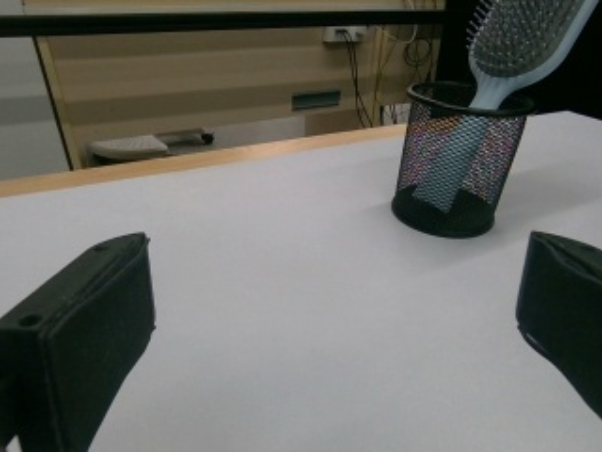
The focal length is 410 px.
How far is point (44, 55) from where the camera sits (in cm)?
112.4

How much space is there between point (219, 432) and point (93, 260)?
126 mm

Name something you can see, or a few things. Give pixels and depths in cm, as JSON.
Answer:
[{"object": "brush", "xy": [516, 42], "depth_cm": 29.4}]

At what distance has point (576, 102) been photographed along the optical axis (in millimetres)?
1085

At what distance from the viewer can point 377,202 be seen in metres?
0.361

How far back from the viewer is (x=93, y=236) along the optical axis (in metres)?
0.301

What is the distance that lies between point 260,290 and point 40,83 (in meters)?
1.222

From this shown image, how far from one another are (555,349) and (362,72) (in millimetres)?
1644

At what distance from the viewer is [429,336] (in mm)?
226

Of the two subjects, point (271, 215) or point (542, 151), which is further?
point (542, 151)

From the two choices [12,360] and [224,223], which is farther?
[224,223]

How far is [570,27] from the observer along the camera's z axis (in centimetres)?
28.9

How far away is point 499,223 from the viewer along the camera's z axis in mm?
336

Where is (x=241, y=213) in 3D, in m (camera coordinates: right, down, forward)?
(-0.049, -0.010, 0.336)

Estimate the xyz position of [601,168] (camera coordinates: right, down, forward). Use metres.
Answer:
(0.319, -0.061, 0.440)

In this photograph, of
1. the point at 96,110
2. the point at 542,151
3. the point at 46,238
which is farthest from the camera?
the point at 96,110

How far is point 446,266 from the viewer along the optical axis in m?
0.282

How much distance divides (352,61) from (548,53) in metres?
1.363
